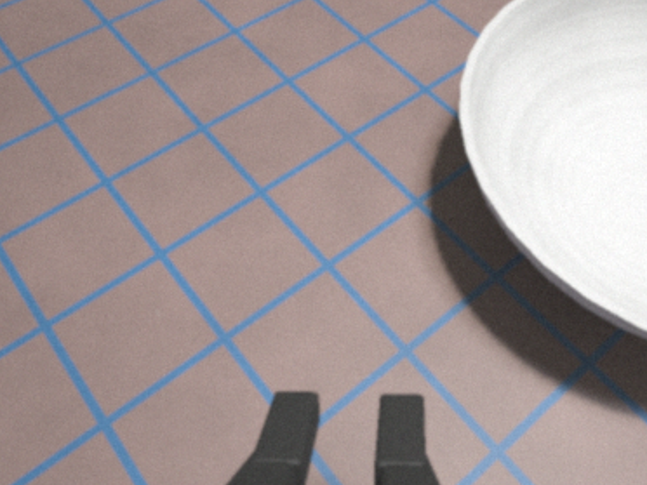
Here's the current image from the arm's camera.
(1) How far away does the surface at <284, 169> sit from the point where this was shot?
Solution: around 25.4cm
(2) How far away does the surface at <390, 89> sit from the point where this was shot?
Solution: around 27.3cm
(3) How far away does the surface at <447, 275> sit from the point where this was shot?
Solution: around 21.7cm
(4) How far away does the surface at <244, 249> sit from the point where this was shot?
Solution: around 23.5cm
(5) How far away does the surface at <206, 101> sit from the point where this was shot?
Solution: around 28.1cm
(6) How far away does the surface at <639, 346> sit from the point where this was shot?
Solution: around 19.2cm
